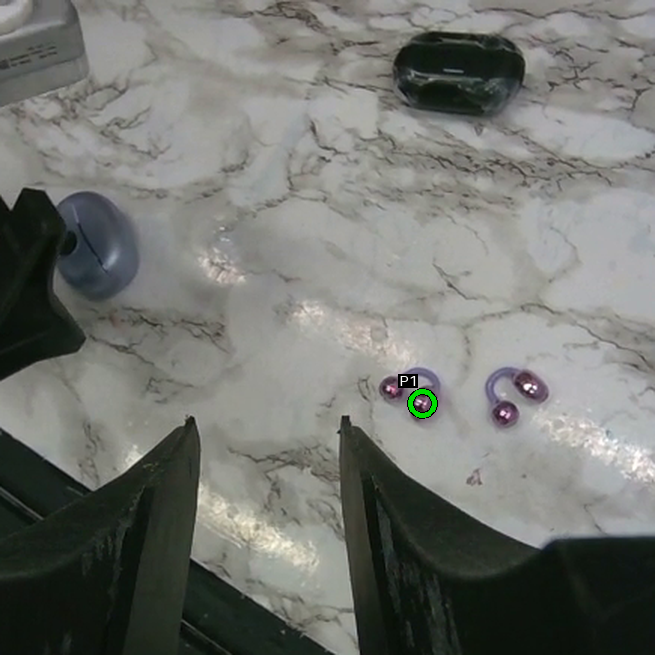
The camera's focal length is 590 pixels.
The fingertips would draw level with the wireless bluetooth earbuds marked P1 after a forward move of 8.6cm.
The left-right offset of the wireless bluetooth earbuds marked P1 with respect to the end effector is 6.9cm to the right.
